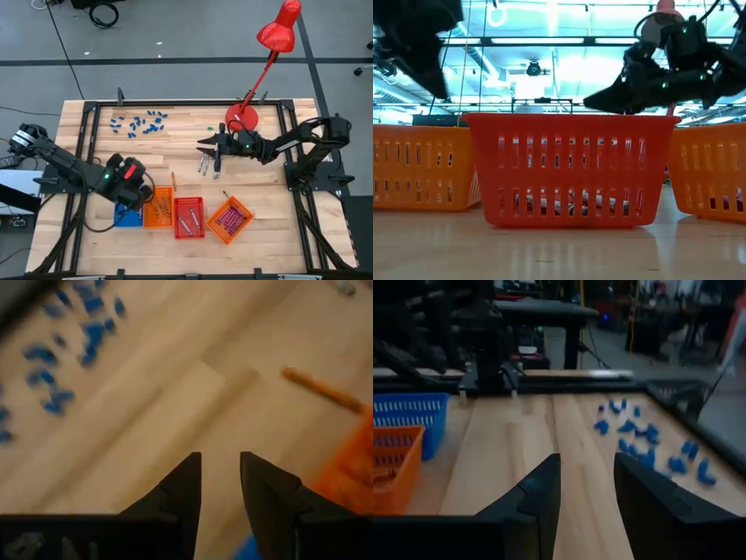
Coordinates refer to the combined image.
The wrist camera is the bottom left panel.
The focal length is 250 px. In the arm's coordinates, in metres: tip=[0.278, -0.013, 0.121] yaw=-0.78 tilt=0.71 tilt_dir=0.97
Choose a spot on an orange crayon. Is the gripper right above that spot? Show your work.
Orange crayon: pixel (322, 390)
Where the gripper would land: (235, 490)
Offset right in the picture ≈ 0.088 m
Offset up in the picture ≈ 0.091 m
Picture right, in the arm's axes = (cos(yaw), sin(yaw)) = (cos(-0.78), sin(-0.78)) = (0.711, -0.703)
Picture up, in the arm's axes = (-sin(yaw), cos(yaw)) = (0.703, 0.711)
Move = offset right × picture right + offset up × picture up = 0.088 × (0.711, -0.703) + 0.091 × (0.703, 0.711) = (0.127, 0.003) m
New position = tip + move = (0.278, -0.013) + (0.127, 0.003) = (0.405, -0.010) m
Distance to move = √(0.127² + 0.003²) = 0.127 m
Lined up (within 0.02 m)? 0.127 ≥ 0.02, so no
